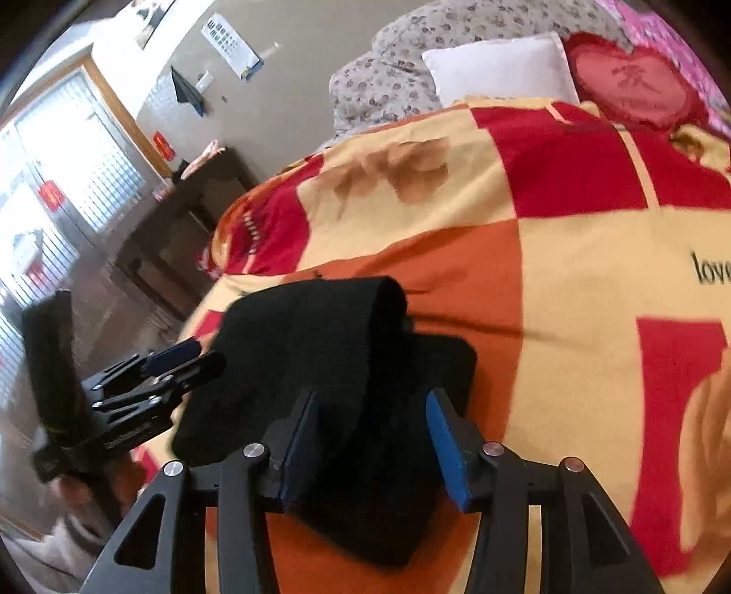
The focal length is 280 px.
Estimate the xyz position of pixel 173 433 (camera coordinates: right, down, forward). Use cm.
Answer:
(-16.7, 9.5, 18.8)

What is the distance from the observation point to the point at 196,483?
62mm

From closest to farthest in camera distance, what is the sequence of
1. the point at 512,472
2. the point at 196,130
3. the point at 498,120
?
1. the point at 512,472
2. the point at 498,120
3. the point at 196,130

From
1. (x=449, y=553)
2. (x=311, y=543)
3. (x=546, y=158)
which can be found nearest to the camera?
(x=449, y=553)

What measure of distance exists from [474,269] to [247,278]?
31.3 cm

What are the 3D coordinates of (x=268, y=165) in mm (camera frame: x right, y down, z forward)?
(-600, -965, 1446)

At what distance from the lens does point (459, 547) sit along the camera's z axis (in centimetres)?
9.8

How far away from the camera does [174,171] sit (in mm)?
1558

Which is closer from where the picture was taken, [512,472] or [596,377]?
[512,472]

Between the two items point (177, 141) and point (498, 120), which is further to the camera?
point (177, 141)

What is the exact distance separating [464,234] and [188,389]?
243 millimetres

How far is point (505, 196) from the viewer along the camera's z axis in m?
0.201

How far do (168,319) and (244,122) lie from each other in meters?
1.599

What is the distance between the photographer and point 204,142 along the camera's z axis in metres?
1.377

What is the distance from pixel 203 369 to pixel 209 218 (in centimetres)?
238.3

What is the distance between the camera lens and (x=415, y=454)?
0.117m

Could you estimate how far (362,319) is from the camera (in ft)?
0.473

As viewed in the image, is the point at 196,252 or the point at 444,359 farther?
the point at 196,252

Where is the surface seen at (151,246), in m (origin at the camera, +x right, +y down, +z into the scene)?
(-1.128, -0.407, 1.117)

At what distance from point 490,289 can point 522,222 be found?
2.84 inches

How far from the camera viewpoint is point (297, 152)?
1313 millimetres

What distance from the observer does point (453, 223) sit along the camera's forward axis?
226 mm

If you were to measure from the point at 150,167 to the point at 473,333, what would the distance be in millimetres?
2570
